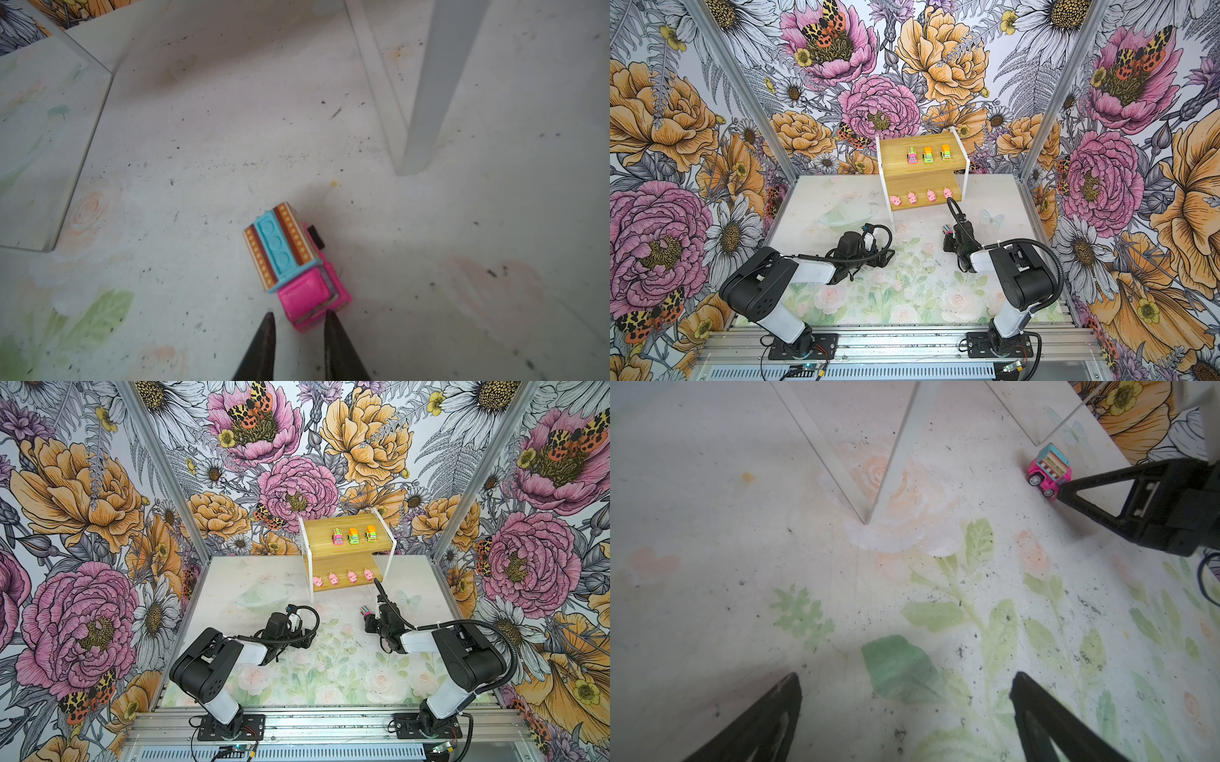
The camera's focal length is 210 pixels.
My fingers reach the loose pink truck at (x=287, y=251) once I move 0 cm left, 3 cm up and 1 cm forward.
